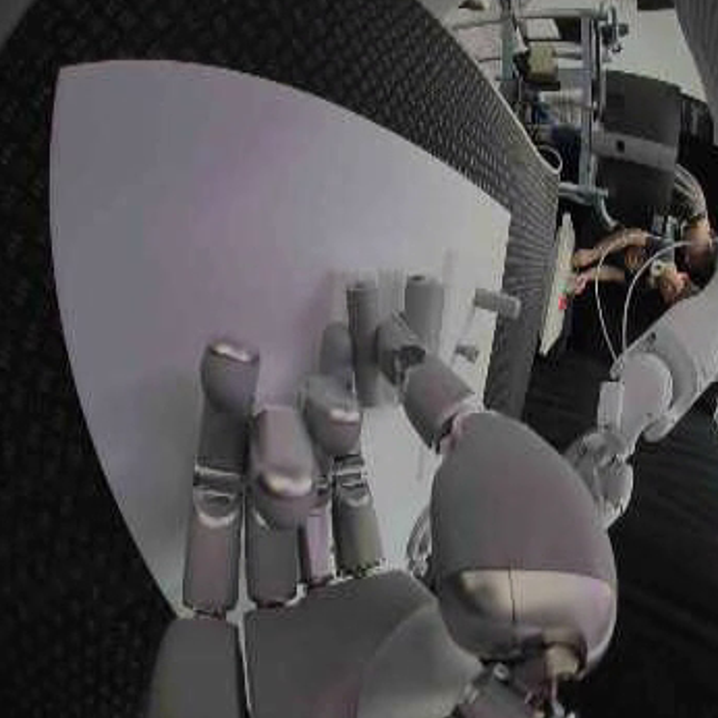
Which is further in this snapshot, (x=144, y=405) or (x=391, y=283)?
(x=391, y=283)

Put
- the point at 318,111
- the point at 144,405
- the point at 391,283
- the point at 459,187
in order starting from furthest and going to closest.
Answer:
the point at 459,187, the point at 391,283, the point at 318,111, the point at 144,405

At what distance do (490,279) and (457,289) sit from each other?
86 mm

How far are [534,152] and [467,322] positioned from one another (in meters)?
0.298

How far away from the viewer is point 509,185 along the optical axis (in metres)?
0.292

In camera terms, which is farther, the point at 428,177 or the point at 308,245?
the point at 428,177

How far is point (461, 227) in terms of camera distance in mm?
219

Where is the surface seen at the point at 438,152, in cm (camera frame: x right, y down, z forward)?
(5.5, -12.4, 18.2)

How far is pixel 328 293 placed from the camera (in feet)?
0.456

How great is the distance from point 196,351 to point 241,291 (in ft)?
0.086

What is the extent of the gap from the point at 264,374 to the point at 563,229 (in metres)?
1.484

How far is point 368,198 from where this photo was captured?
0.144 m

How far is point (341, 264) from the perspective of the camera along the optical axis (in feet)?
0.463

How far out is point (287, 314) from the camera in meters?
0.125

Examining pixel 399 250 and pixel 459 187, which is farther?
pixel 459 187

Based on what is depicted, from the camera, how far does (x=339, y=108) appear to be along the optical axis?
120mm

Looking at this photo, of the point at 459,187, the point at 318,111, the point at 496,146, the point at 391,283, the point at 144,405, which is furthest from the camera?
the point at 496,146

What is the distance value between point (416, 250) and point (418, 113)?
0.076 metres

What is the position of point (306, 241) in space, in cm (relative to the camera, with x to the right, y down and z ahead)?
(-2.4, -4.3, 12.4)

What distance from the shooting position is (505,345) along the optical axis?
0.404 meters

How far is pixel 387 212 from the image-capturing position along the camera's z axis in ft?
0.510

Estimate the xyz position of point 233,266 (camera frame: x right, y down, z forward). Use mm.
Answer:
(-49, -30, 103)

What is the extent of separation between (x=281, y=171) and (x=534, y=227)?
0.464m
